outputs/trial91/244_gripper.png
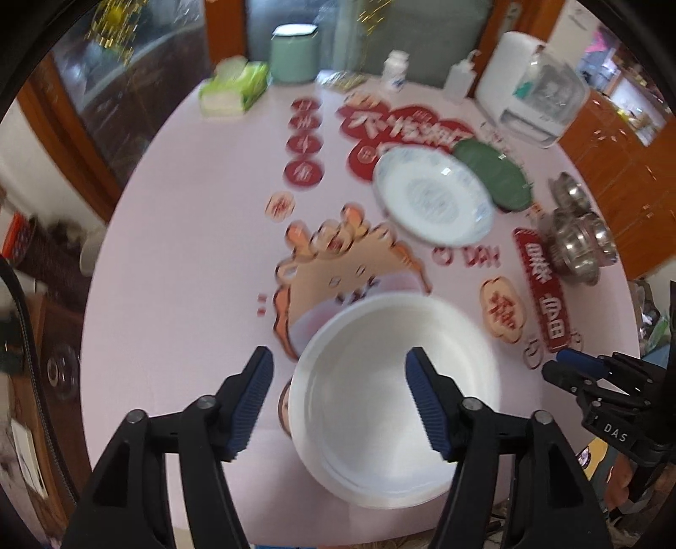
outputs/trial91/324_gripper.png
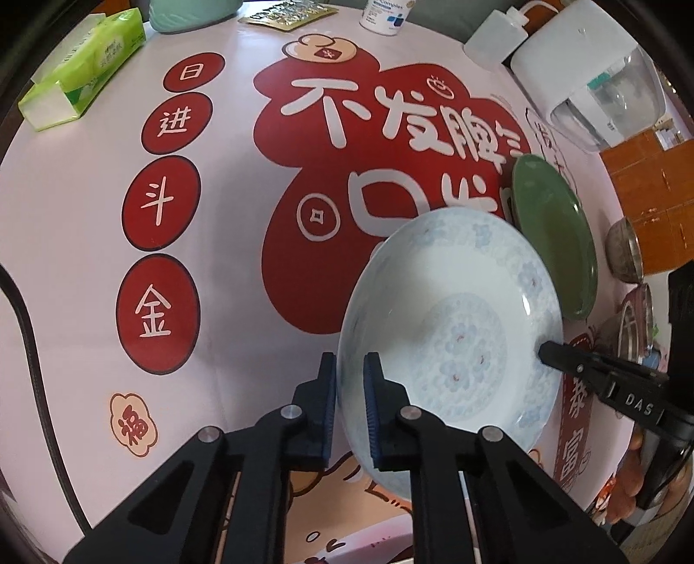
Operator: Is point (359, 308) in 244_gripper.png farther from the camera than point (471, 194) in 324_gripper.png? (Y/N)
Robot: Y
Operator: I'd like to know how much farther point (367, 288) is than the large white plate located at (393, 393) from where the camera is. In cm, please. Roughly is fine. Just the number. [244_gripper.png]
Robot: 4
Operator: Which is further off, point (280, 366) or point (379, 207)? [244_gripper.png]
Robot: point (379, 207)
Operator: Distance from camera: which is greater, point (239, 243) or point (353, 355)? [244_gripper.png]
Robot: point (239, 243)
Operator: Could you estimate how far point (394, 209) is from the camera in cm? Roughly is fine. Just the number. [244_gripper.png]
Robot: 33
